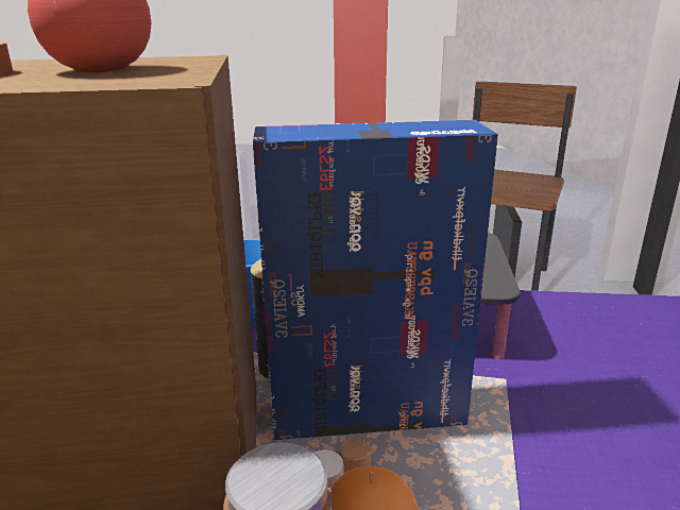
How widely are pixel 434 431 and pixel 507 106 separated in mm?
2224

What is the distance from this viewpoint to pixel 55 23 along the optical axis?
343 millimetres

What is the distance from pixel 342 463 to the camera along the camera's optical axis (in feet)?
1.598

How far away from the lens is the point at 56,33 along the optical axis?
34.7cm

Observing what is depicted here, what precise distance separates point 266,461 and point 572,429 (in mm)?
345

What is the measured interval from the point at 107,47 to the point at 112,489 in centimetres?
31.1

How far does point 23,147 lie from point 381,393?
367 millimetres

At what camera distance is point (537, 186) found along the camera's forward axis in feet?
7.972

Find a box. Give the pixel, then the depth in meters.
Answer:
[372, 271], 0.492 meters

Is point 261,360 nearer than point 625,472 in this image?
No

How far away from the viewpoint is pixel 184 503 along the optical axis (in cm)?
43.9

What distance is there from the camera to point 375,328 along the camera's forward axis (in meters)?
0.516

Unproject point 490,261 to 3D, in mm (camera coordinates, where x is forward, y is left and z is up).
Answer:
(718, -188, -9)

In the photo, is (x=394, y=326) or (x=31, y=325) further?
(x=394, y=326)

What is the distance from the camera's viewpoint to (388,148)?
1.472ft

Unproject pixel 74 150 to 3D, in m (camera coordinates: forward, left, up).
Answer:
(0.323, 0.149, 0.059)

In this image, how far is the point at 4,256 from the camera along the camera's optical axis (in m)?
0.343
